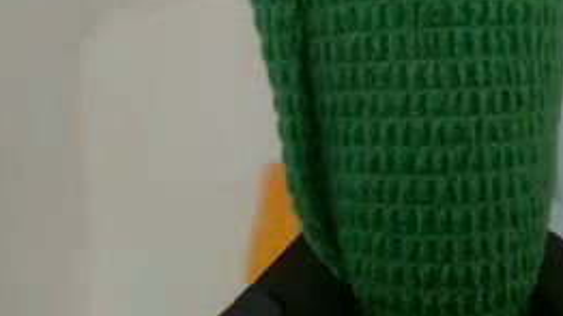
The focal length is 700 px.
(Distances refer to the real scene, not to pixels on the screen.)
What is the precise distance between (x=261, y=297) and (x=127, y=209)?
189 mm

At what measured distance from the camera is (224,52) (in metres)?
0.248

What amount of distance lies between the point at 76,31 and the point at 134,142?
5.0 cm

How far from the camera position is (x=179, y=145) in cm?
25.0

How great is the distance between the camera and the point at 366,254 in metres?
0.076

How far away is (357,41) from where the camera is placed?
7.1 centimetres

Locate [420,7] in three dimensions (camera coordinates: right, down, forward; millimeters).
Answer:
(14, -15, 68)

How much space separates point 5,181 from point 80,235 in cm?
3.6

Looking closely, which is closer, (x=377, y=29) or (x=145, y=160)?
(x=377, y=29)

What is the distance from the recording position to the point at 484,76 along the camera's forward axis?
69mm

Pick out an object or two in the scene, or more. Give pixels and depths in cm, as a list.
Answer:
- green knitted oblong roll [415,67]: 6.9 cm

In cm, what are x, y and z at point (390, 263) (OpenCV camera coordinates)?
(1.2, 1.1, 7.5)

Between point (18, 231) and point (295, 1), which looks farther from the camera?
point (18, 231)

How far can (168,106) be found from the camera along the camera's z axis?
25.3 cm

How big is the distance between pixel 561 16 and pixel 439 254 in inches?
1.14

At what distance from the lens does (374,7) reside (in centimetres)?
7.0

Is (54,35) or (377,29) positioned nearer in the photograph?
(377,29)

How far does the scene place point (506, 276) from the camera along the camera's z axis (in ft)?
0.240
